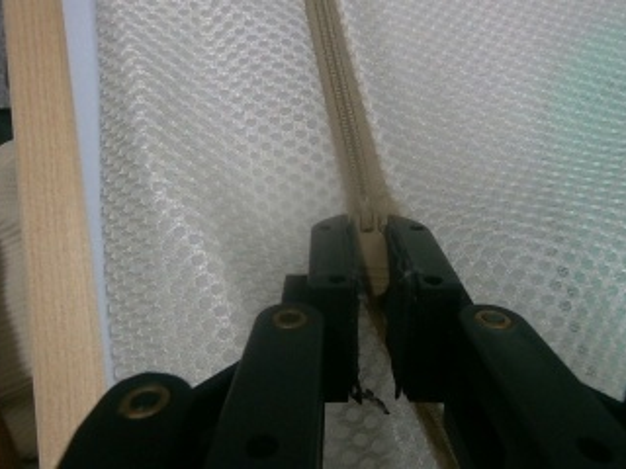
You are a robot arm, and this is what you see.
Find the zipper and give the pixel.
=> (341, 108)
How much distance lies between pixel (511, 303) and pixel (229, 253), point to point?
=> I get 3 in.
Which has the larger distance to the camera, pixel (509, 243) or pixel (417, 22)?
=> Pixel (417, 22), it's more distant.
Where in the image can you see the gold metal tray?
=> I can't tell, because I don't see any gold metal tray.
